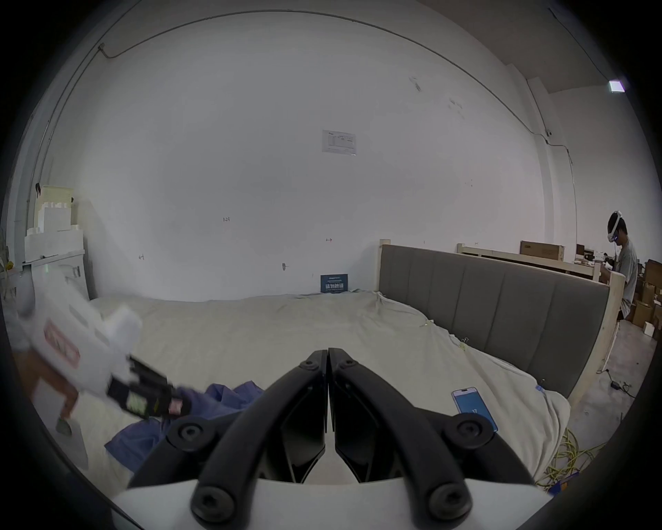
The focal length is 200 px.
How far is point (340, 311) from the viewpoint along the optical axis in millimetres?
877

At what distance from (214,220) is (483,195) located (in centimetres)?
226.4

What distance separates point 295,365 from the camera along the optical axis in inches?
19.60

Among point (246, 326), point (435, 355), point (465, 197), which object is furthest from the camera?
point (465, 197)

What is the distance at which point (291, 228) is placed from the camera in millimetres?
1105

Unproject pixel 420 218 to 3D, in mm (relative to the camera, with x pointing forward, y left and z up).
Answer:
(1316, -652, 346)

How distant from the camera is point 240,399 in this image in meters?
0.34

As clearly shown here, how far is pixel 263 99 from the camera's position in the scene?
2.988 ft

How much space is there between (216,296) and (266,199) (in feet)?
2.12

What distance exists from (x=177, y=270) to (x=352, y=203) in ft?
3.82

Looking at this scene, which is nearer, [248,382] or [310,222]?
[248,382]

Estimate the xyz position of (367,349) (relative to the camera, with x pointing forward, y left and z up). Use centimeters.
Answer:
(56.9, -11.2, -26.2)

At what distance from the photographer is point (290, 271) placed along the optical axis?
1.14 metres

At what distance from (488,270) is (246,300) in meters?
1.10

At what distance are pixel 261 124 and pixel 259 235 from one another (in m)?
0.70

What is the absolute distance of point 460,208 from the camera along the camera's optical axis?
141.3cm

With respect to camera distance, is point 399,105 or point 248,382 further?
point 399,105

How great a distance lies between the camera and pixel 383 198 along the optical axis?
3.994 feet

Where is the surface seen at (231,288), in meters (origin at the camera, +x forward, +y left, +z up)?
(1.062, 0.589, -0.138)

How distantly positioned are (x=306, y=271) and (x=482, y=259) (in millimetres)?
918

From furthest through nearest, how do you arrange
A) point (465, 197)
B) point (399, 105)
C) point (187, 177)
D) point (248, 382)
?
point (465, 197), point (399, 105), point (187, 177), point (248, 382)

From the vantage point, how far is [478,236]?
1.52 meters

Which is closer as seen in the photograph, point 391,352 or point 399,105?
point 391,352
